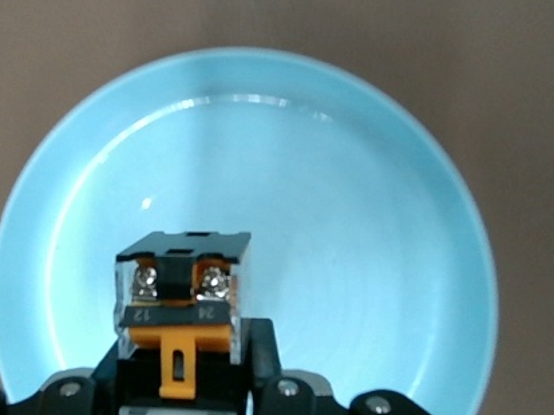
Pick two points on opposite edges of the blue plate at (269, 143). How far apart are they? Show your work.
Actual size ~ 18.0 cm
Edges: (2, 215), (488, 250)
Size in the image = sqrt((488 - 2)**2 + (250 - 215)**2) = 487 px
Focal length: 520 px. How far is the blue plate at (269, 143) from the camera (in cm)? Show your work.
Distance = focal length * actual size / size in the image = 520 * 18.0 / 487 = 19.2 cm
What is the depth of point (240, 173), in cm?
20.4
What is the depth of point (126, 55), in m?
0.217
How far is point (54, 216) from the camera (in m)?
0.205
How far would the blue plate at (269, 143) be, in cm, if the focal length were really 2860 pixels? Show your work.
Distance = focal length * actual size / size in the image = 2860 * 18.0 / 487 = 105.7 cm
